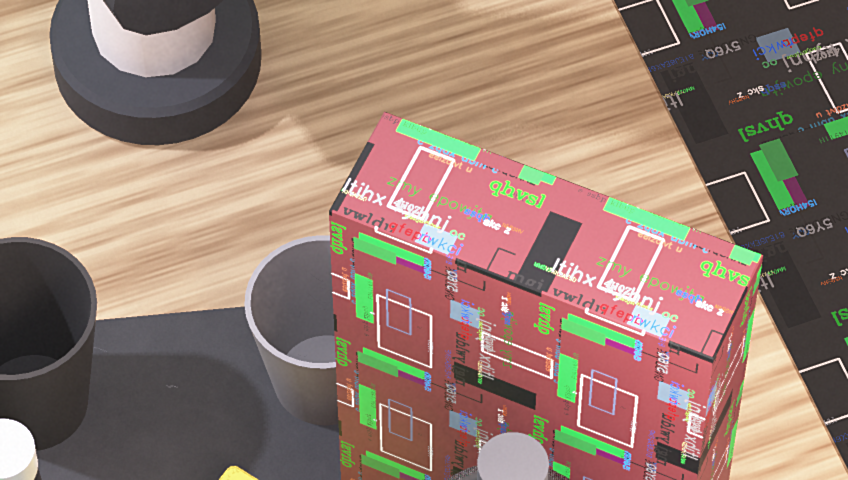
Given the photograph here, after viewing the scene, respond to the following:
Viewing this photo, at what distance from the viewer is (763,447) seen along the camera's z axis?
1837mm

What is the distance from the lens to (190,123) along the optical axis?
1.922m

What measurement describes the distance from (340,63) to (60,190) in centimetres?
17.4

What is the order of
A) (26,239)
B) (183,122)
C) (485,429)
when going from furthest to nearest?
(183,122)
(26,239)
(485,429)

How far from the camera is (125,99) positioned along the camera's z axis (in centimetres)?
191.2

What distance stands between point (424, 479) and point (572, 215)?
0.226m

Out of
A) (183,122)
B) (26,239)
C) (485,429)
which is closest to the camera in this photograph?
(485,429)

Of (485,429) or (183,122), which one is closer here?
(485,429)

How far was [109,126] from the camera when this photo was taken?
1.927m

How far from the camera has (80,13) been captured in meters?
1.943

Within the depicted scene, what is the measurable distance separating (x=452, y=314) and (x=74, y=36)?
1.424 ft

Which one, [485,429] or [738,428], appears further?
[738,428]

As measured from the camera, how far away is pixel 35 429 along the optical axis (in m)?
1.808

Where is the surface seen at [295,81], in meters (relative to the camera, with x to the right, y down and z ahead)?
(-0.072, -0.088, 1.961)

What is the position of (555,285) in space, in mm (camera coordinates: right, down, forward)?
(57, 20, 1532)

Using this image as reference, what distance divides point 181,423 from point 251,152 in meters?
0.174

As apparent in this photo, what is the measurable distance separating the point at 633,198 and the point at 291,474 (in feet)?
0.822

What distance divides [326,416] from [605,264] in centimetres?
33.0

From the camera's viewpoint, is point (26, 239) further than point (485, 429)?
Yes

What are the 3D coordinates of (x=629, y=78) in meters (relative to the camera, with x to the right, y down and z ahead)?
(0.114, -0.090, 1.961)

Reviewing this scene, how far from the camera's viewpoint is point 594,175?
1.927 m

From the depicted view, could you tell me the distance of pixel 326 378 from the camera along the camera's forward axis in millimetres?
1780

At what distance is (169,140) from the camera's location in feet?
6.335
